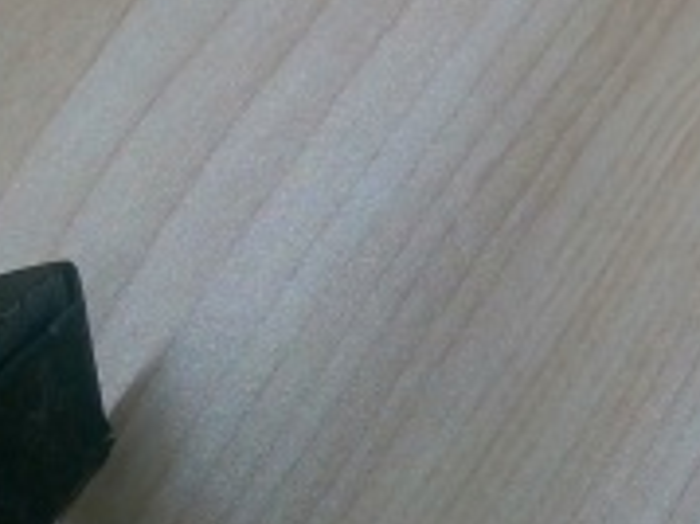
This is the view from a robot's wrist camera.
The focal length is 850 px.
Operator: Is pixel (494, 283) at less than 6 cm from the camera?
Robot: No
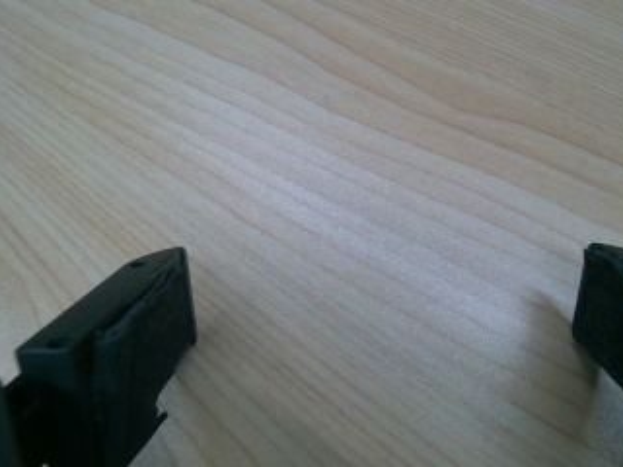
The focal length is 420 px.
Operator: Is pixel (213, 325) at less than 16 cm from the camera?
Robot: Yes
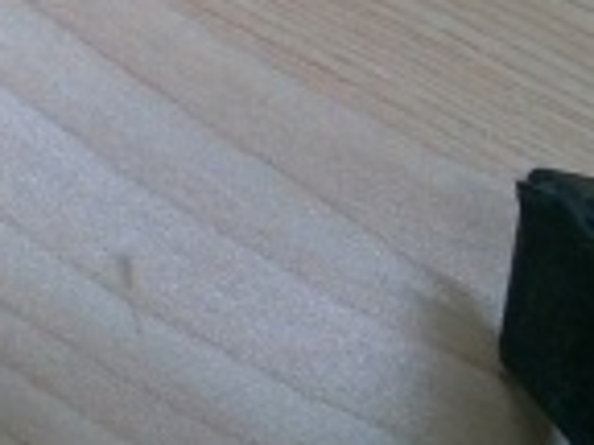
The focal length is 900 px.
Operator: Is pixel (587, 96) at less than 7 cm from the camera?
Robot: No
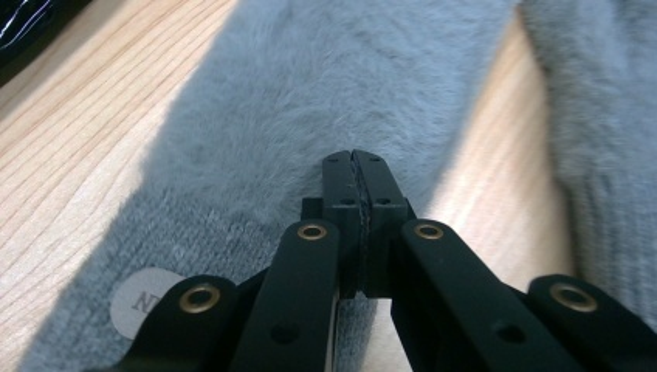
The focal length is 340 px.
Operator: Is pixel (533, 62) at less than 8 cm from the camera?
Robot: No
